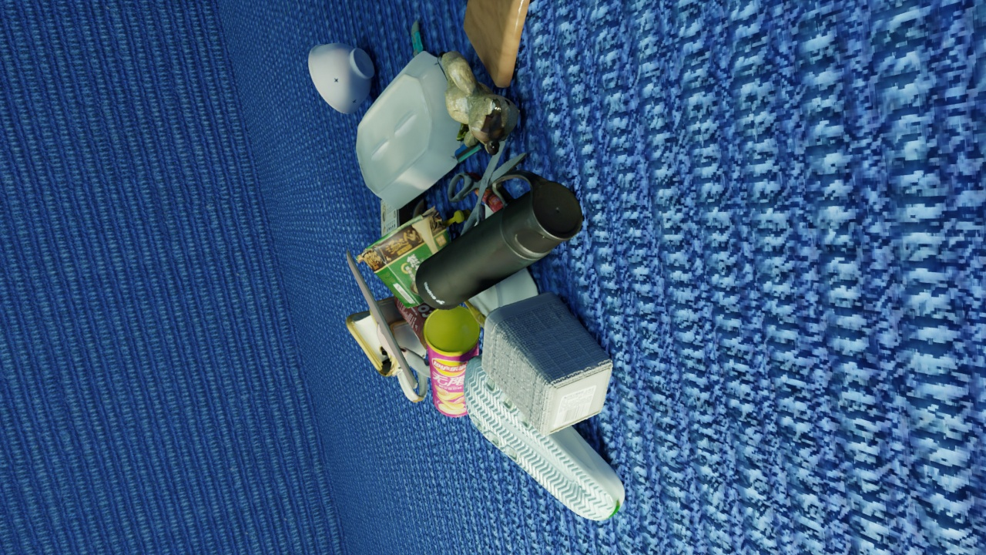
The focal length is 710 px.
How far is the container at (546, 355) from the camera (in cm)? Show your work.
Edges: (498, 307), (591, 417)
Actual span across the line of sight ≈ 14.8 cm
Span in the image = √((591 − 498)² + (417 − 307)²) = 144 px
Distance = focal length × actual span ÷ span in the image = 710 × 14.8 ÷ 144 = 73.0 cm
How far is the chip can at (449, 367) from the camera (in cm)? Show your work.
Edges: (455, 307), (454, 417)
Actual span across the line of sight ≈ 15.1 cm
Span in the image = √((455 − 454)² + (417 − 307)²) = 110 px
Distance = focal length × actual span ÷ span in the image = 710 × 15.1 ÷ 110 = 97.5 cm
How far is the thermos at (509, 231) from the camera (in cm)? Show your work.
Edges: (417, 291), (567, 187)
Actual span across the line of sight ≈ 19.6 cm
Span in the image = √((567 − 417)² + (291 − 187)²) = 183 px
Distance = focal length × actual span ÷ span in the image = 710 × 19.6 ÷ 183 = 76.0 cm
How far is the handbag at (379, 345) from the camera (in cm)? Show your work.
Edges: (364, 310), (422, 400)
Actual span across the line of sight ≈ 17.8 cm
Span in the image = √((422 − 364)² + (400 − 310)²) = 107 px
Distance = focal length × actual span ÷ span in the image = 710 × 17.8 ÷ 107 = 118.1 cm
